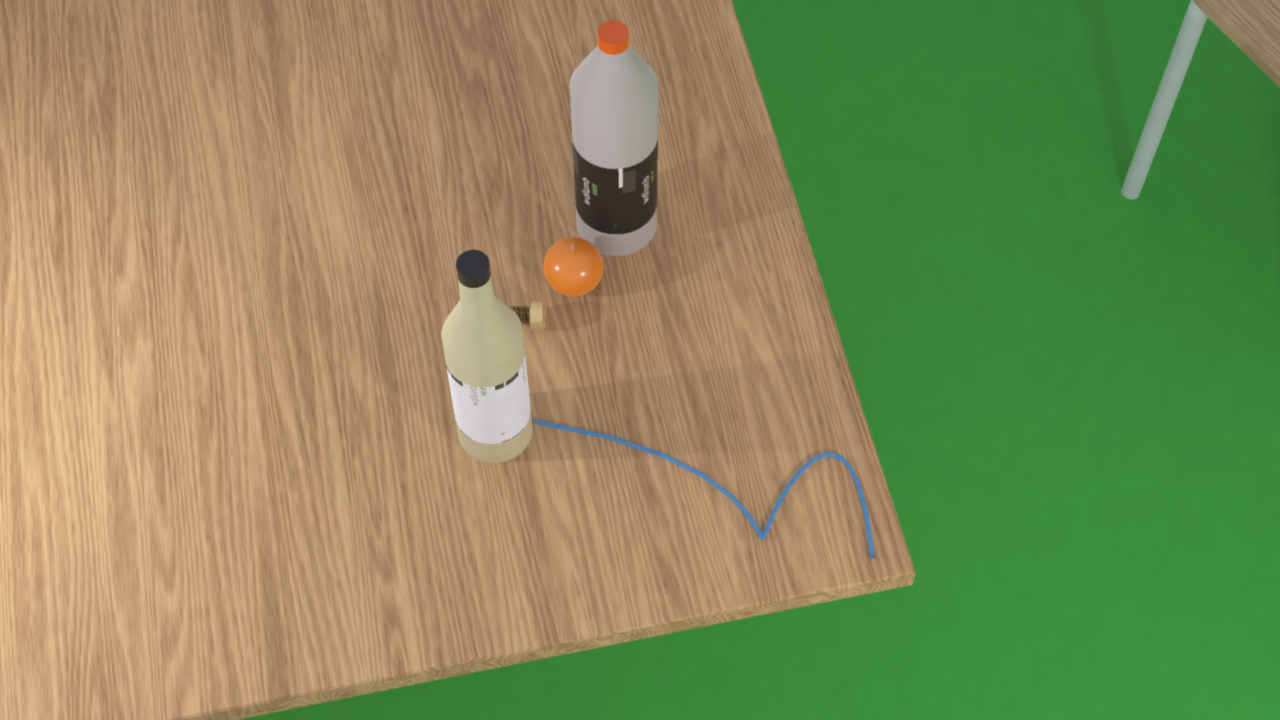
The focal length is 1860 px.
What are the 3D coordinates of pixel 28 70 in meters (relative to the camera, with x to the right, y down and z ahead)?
(-0.707, -0.335, 2.155)

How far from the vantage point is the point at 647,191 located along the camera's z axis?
1945mm

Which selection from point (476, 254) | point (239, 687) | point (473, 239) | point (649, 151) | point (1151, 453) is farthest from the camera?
point (1151, 453)

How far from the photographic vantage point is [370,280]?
2.002 metres

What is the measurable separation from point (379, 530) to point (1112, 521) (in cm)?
115.7

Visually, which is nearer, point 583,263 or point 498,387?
point 498,387

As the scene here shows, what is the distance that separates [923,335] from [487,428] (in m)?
1.062

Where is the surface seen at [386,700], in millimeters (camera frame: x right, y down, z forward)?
(-330, 443, 2426)

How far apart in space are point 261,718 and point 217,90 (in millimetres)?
821

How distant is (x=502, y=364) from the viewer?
68.26 inches

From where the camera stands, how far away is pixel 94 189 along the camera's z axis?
206.6 cm

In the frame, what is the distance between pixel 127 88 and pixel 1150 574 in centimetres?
146.4

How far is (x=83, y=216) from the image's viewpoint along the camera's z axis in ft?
6.714

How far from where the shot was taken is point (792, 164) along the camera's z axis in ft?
9.459

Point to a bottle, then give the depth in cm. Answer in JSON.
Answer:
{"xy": [486, 367], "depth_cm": 172.8}

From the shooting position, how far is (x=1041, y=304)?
274.8 centimetres

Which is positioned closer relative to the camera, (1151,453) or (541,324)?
(541,324)

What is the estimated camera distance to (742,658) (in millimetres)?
2457
